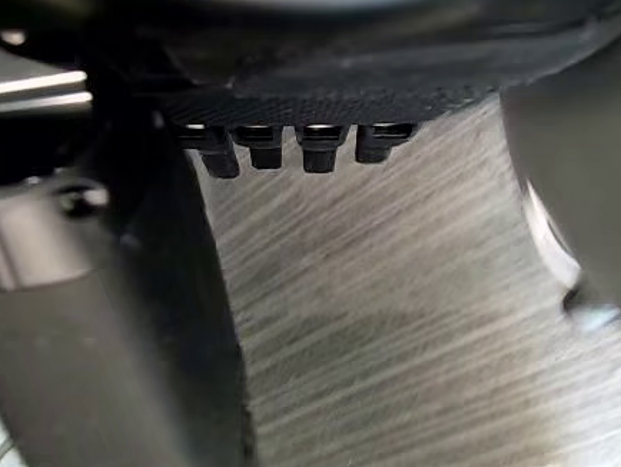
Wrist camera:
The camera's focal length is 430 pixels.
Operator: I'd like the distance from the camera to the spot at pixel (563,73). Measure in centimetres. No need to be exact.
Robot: 13 centimetres.
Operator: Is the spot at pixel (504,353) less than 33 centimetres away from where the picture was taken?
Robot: No.
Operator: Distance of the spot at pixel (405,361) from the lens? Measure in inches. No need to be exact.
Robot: 29 inches.
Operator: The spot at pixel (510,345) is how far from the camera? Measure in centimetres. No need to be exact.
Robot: 69 centimetres.
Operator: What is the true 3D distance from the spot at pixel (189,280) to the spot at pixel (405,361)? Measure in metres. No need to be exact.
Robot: 0.72 metres.
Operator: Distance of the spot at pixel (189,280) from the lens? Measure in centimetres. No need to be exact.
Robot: 6 centimetres.
